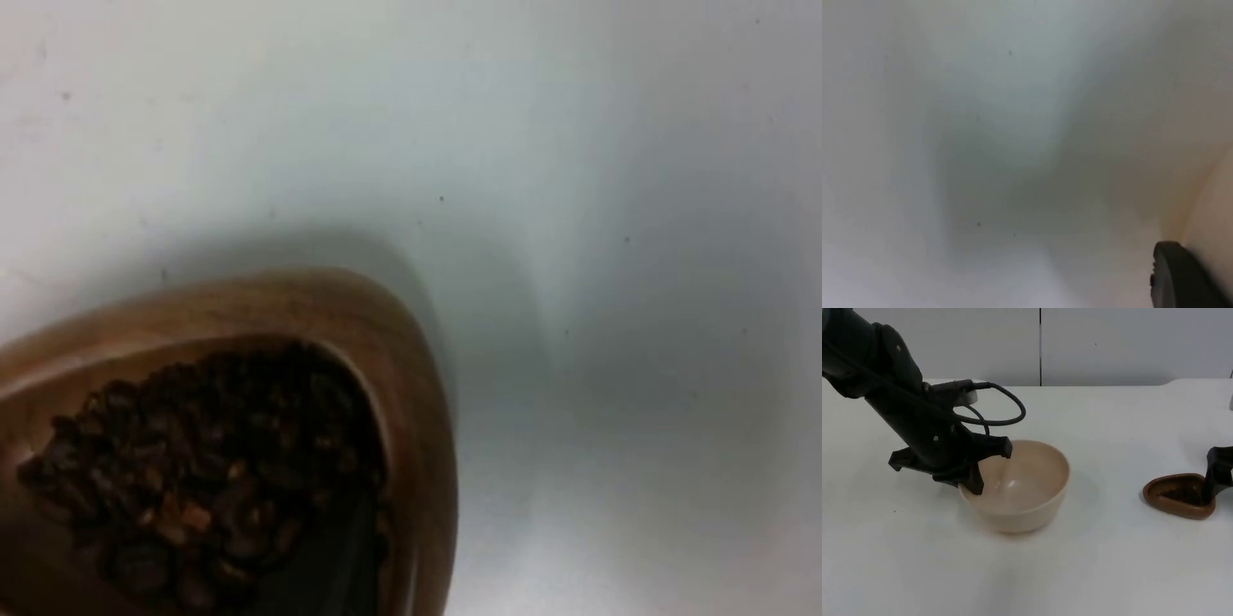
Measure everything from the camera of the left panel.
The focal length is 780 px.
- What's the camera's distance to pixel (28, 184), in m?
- 0.147 m
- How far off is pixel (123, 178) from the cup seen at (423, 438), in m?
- 0.073 m
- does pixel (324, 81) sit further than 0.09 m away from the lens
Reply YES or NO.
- YES
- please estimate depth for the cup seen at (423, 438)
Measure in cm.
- 13.0 cm
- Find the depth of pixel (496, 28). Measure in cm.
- 13.2 cm
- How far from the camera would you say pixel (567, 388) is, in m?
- 0.138 m
